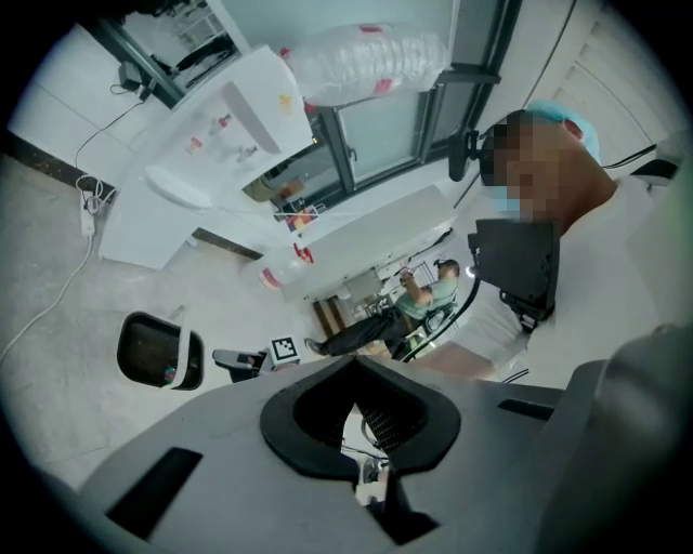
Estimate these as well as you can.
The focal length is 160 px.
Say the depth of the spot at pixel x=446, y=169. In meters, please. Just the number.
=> 1.396
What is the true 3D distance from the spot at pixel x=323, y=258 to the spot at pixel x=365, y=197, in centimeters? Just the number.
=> 71.0
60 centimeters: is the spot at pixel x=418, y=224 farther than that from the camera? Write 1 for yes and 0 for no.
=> 1
